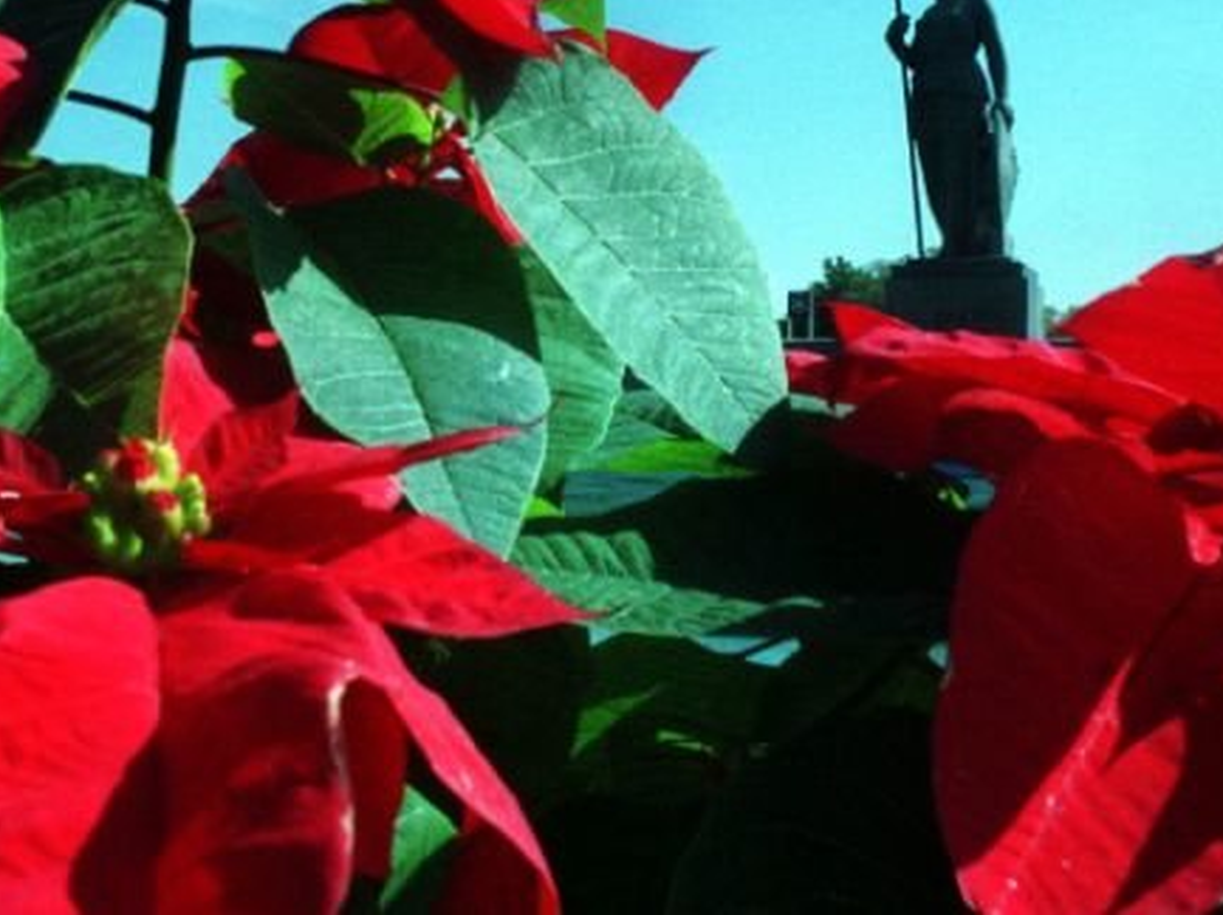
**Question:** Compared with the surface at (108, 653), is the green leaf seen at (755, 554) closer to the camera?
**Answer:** no

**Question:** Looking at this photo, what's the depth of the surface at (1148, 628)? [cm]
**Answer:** around 80.8 centimetres

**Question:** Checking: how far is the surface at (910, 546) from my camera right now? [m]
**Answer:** around 0.939 metres

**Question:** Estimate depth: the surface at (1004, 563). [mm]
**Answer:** around 810 millimetres

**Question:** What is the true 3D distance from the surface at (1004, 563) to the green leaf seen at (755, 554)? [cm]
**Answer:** around 12.9 centimetres

